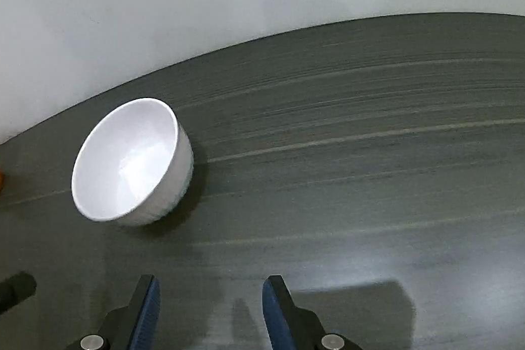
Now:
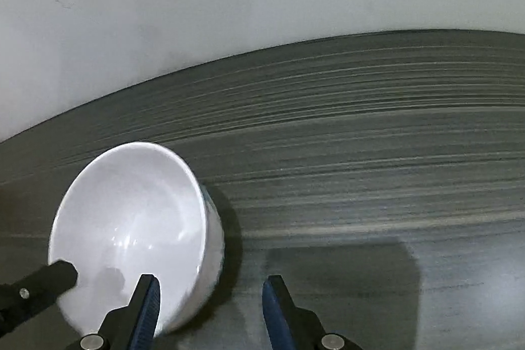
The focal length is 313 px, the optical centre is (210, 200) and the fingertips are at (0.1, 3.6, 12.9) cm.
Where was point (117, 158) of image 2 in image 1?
[123, 120]
